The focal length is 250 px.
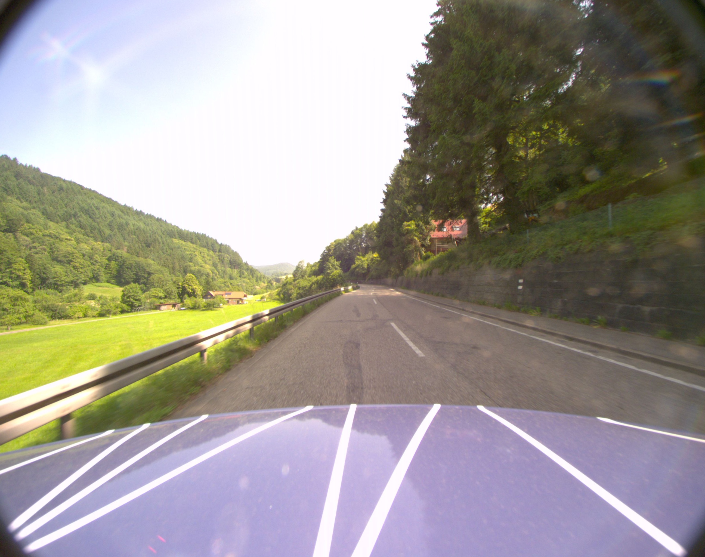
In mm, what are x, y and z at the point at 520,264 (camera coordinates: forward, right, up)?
(10397, 7004, 691)

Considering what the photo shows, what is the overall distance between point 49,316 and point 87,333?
32.8m

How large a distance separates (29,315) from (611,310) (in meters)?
125

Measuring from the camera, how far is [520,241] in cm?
1192

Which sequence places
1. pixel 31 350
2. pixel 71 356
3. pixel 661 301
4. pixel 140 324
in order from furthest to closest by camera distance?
1. pixel 140 324
2. pixel 31 350
3. pixel 71 356
4. pixel 661 301

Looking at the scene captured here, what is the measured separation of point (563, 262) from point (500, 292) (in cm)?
363

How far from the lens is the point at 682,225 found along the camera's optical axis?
5.45 meters

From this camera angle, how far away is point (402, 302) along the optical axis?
19456 millimetres

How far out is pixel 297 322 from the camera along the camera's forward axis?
9.66 meters

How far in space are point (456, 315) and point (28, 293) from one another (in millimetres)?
120578

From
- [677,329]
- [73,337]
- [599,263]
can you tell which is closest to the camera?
[677,329]

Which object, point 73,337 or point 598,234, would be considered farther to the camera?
point 73,337

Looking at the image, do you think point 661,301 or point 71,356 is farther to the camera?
point 71,356

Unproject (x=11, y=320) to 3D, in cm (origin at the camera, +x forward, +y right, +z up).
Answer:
(6440, -8906, -1016)

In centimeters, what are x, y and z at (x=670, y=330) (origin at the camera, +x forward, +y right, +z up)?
(531, 678, -105)

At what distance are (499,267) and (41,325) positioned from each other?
115 metres

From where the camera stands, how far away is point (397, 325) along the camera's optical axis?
9.40 m

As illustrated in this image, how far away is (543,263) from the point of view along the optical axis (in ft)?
30.3

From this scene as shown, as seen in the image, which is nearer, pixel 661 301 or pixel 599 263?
pixel 661 301

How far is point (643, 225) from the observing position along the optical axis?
265 inches

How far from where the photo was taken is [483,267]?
45.0 feet

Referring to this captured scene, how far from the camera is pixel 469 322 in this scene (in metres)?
9.78

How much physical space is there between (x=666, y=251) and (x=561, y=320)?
3.13m
